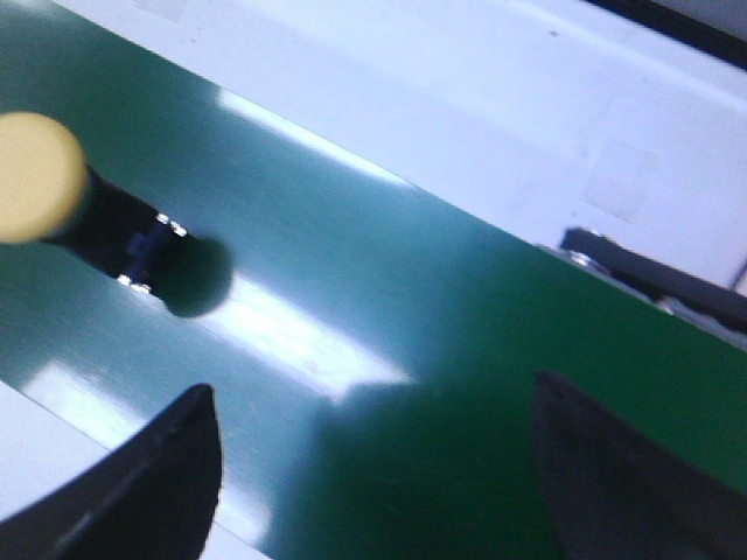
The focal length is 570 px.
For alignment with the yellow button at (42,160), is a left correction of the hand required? yes
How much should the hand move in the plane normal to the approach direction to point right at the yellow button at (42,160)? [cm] 9 cm left, then 4 cm up.
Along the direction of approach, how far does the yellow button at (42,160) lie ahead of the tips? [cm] Roughly 5 cm.
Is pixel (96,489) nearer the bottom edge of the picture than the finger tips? Yes.
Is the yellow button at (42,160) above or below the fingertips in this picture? Above.
